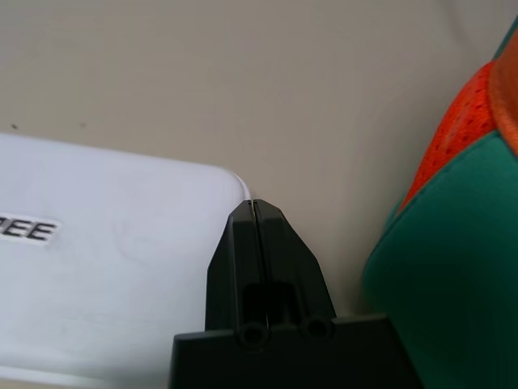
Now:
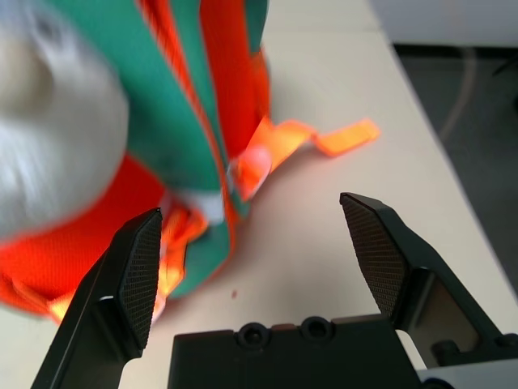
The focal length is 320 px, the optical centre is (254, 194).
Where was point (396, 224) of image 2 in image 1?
on the gripper
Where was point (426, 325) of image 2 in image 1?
on the gripper
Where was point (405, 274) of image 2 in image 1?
on the gripper
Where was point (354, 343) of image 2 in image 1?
on the gripper
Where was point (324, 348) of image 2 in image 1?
on the gripper
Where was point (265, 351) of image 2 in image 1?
on the gripper
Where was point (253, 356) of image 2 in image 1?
on the gripper
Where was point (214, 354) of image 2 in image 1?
on the gripper
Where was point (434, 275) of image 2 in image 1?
on the gripper
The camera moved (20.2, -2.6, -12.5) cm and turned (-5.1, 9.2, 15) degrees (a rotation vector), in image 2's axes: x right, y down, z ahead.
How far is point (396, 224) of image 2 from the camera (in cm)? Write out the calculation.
In image 1: it moves with the camera, so can't triangulate
Depth: about 9.5 cm
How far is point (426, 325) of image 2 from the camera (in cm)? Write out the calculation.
In image 1: it moves with the camera, so can't triangulate
Depth: about 8.2 cm
